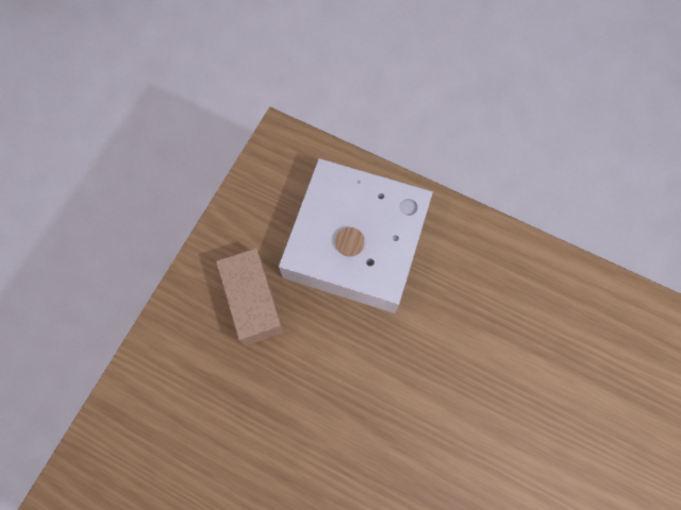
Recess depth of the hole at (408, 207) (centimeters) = 0.9
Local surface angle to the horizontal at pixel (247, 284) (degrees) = 0
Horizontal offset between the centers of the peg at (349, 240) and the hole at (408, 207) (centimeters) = 11.1
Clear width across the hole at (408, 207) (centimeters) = 2.9
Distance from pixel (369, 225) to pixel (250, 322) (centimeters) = 23.7
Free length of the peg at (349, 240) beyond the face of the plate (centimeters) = 0.9
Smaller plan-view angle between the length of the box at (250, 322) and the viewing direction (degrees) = 18
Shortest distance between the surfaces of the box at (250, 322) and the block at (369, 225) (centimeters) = 2.4
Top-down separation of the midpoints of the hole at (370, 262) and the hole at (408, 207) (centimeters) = 11.1
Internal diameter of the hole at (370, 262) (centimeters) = 1.3
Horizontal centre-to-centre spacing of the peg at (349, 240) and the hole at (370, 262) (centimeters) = 4.5
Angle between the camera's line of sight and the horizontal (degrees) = 73
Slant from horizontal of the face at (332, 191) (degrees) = 0
